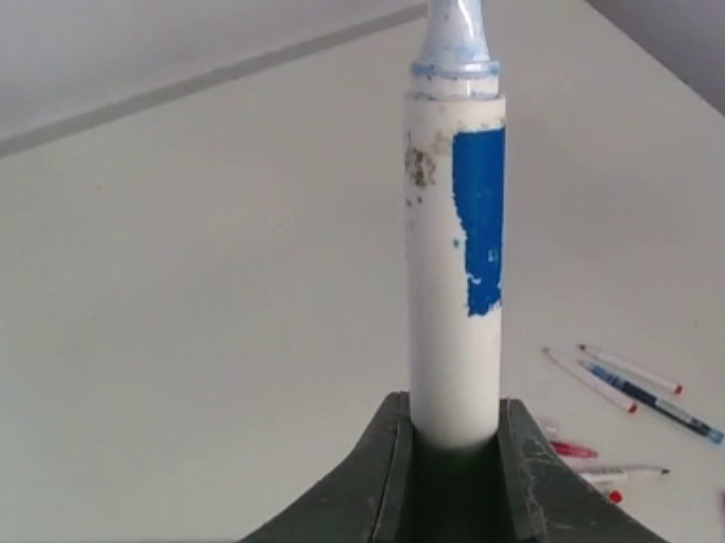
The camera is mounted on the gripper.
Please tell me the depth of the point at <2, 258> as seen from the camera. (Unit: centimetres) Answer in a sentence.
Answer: The distance from the camera to the point at <2, 258> is 60.3 centimetres.
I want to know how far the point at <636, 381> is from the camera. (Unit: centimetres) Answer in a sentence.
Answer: From where the picture was taken, the point at <636, 381> is about 55.5 centimetres away.
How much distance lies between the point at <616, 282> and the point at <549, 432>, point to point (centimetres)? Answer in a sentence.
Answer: Between the point at <616, 282> and the point at <549, 432>, the distance is 16.2 centimetres.
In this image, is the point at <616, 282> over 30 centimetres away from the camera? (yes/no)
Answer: yes
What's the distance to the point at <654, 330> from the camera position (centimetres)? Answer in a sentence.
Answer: The point at <654, 330> appears at a camera distance of 58.6 centimetres.
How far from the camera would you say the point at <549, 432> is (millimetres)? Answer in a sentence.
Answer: The point at <549, 432> has a depth from the camera of 526 millimetres.
